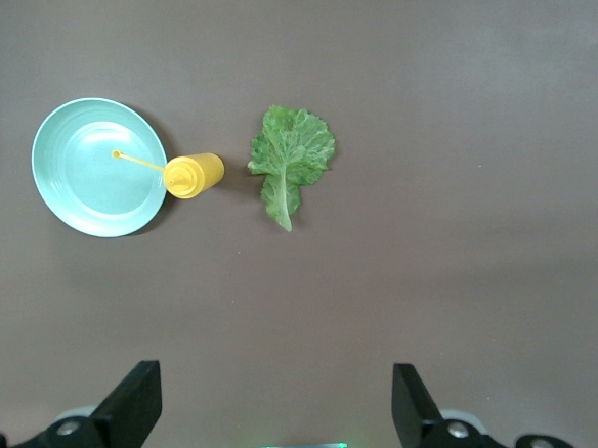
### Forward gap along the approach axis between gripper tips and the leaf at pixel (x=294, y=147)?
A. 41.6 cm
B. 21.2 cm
A.

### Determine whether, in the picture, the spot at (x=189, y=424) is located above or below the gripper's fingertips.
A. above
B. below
B.

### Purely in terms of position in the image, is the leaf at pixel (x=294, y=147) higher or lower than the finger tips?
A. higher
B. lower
A.

